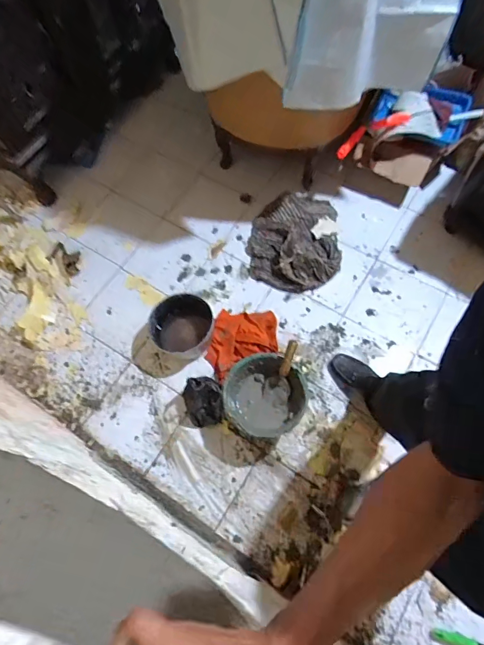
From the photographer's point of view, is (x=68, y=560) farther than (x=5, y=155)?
No

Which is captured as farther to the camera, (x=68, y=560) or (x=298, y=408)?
(x=298, y=408)

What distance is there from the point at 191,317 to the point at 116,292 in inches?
14.74

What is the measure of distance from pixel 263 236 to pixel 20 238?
42.76 inches

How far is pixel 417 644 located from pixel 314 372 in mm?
856

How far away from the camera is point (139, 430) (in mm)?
1432

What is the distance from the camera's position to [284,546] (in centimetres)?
126.0

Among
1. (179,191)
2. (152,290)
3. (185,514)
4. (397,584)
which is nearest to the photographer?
(397,584)

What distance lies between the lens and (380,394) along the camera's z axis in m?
1.16

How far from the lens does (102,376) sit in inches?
59.92

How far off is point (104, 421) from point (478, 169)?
159.8cm

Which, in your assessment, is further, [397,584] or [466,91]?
[466,91]

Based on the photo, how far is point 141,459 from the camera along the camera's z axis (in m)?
1.40

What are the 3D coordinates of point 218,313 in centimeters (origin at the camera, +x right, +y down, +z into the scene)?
(-9.2, -3.4, 153.9)

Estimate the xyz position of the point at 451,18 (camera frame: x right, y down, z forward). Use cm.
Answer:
(58.2, -84.6, 109.8)

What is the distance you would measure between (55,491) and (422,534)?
0.62 m

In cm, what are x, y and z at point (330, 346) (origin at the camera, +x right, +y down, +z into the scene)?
(34.0, 9.2, 152.1)

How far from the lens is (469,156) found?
1719mm

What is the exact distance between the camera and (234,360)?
4.758 feet

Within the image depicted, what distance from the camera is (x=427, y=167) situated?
1.70 metres

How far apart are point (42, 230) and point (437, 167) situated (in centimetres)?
175.9

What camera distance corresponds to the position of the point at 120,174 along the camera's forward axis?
1.84 metres

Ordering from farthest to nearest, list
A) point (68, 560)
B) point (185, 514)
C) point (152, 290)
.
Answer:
point (152, 290)
point (185, 514)
point (68, 560)
